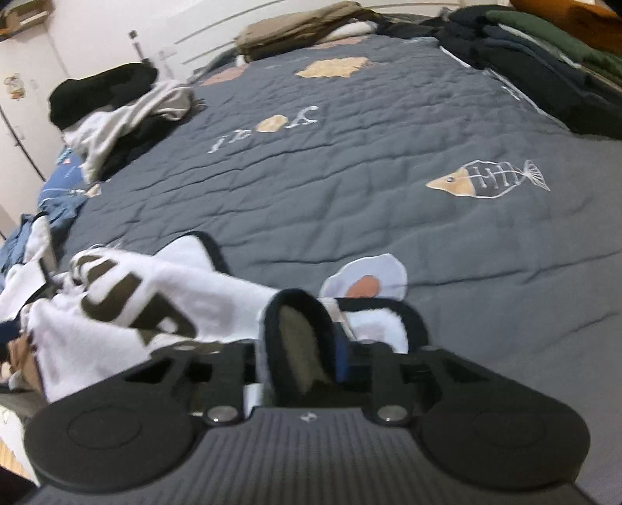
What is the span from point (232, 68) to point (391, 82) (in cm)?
109.7

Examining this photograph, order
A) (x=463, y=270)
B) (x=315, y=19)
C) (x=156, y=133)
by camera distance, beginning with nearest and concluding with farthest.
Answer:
(x=463, y=270) < (x=156, y=133) < (x=315, y=19)

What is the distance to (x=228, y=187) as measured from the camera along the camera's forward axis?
378 millimetres

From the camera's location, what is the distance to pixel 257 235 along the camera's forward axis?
290 millimetres

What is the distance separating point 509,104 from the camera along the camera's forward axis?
338mm

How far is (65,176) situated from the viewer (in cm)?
80.3

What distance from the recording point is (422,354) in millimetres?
87

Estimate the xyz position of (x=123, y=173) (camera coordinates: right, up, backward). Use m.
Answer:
(-0.466, 0.222, -0.602)

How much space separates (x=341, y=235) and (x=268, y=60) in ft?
3.976

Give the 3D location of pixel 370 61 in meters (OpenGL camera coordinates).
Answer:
(0.178, 0.559, -0.661)

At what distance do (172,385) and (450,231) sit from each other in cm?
22.5

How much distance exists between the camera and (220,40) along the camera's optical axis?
1332 mm

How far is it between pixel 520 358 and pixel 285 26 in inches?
58.12

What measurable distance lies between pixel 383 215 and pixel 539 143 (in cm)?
25.1

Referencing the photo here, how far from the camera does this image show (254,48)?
3.644 ft

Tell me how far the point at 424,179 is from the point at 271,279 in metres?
0.181

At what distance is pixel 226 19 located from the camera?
4.022ft

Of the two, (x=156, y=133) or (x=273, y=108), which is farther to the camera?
(x=156, y=133)

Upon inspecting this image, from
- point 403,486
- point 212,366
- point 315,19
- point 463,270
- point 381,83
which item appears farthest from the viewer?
point 315,19

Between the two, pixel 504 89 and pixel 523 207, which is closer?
pixel 523 207

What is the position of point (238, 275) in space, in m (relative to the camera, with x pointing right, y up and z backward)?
(-0.063, -0.014, -0.260)

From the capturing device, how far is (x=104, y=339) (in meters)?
0.145

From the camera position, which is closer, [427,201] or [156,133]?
[427,201]
